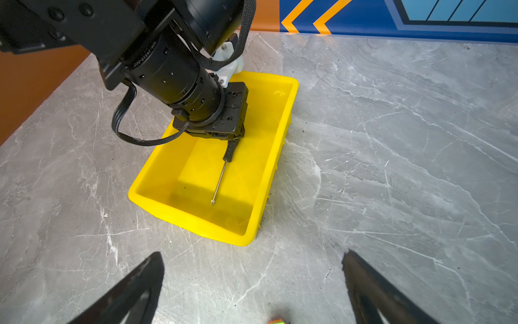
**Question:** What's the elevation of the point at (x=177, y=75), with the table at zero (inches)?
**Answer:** 7.2

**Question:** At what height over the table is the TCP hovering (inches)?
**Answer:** 6.9

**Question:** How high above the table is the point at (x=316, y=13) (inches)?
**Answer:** 1.0

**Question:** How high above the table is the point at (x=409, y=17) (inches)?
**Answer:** 0.8

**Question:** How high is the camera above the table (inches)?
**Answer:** 11.1

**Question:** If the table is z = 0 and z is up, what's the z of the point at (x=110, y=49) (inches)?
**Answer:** 8.8

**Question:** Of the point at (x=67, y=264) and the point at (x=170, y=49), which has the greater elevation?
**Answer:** point at (x=170, y=49)

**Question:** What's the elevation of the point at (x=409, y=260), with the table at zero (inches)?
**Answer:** 0.0

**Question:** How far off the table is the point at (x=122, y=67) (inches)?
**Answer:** 7.9

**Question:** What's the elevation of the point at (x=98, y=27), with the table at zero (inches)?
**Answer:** 9.3

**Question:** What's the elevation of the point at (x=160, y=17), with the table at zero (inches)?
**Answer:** 8.6

